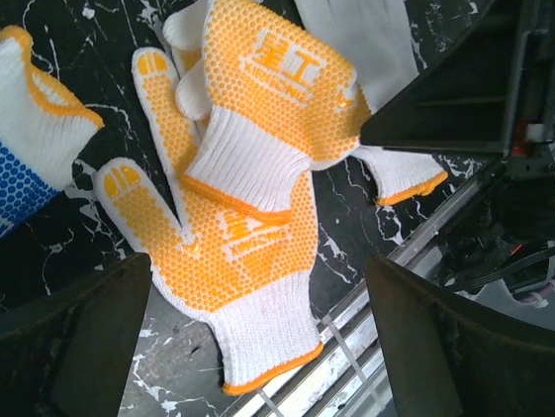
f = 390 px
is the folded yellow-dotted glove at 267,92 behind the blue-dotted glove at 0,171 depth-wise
Yes
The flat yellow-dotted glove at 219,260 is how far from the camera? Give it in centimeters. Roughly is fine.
25cm
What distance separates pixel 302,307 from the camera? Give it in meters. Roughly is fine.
0.27m
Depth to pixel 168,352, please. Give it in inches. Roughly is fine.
9in
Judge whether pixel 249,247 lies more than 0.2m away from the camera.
Yes
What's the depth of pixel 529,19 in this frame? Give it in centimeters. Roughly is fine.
18cm
